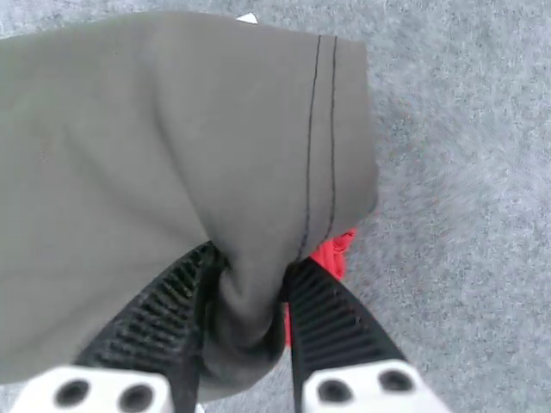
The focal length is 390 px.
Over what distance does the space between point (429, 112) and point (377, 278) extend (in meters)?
0.104

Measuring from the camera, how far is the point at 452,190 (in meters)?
0.239

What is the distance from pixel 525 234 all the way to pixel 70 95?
266mm

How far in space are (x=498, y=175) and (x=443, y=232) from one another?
0.048 meters

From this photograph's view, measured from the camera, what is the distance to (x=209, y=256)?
0.409 ft

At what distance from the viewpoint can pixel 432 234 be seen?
0.241m

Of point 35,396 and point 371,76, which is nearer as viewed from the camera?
point 35,396

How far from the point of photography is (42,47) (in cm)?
17.3

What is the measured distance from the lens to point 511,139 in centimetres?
23.7

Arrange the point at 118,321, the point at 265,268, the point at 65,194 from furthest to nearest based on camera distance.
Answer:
1. the point at 65,194
2. the point at 265,268
3. the point at 118,321

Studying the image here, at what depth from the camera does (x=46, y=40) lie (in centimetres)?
17.3

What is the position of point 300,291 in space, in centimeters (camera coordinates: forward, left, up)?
(11.1, -0.9, -2.5)

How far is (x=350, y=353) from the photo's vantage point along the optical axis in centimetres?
8.7

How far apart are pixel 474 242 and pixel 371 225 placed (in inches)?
2.60

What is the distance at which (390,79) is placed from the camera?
0.229 metres

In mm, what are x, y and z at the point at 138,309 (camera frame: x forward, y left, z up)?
(96, 32, -26)

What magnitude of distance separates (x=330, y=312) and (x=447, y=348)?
19.1cm

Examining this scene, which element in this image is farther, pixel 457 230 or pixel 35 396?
pixel 457 230

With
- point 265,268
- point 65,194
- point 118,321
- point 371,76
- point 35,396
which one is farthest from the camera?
point 371,76

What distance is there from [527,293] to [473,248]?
0.159 ft

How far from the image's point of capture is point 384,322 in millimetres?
246

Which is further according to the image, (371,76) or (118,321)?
(371,76)

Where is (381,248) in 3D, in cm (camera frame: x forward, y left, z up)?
(24.0, -6.8, -2.8)
